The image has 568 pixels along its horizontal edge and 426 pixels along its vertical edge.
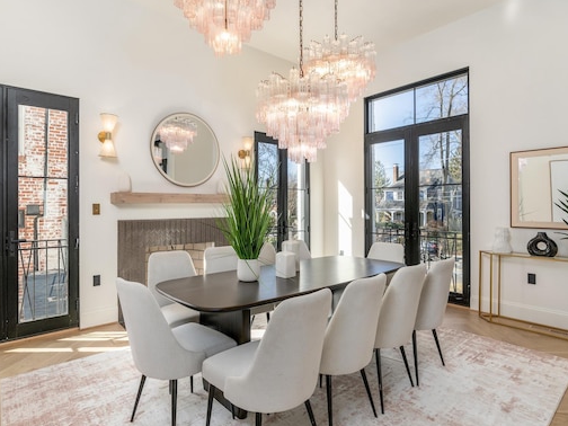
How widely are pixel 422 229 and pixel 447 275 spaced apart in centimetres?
243

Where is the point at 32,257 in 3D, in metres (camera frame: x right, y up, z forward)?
(-2.42, -0.43, 3.22)

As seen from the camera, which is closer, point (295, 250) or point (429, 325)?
point (429, 325)

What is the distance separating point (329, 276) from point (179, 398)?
4.32 feet

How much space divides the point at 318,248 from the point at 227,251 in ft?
10.5

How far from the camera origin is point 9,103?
9.96ft

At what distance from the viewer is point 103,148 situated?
11.7 feet

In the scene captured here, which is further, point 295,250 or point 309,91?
point 295,250

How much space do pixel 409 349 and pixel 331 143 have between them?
3696 millimetres

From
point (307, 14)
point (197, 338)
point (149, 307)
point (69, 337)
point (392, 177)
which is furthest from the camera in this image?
point (392, 177)

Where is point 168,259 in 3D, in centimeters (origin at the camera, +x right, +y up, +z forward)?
(-93, -37, 275)

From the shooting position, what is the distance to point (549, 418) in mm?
2167

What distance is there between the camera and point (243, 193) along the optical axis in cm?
231

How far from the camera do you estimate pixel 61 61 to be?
10.9 ft

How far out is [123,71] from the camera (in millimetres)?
3757

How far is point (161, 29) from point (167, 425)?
4098mm

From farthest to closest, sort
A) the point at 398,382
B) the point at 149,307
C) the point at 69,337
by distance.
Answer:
the point at 69,337, the point at 398,382, the point at 149,307

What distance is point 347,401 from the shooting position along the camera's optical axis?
230cm

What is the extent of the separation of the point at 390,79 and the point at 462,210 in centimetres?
216

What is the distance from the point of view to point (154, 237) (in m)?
4.01

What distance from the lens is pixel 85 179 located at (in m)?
3.51

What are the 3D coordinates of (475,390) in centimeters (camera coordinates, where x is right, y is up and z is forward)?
(130, -121, 247)
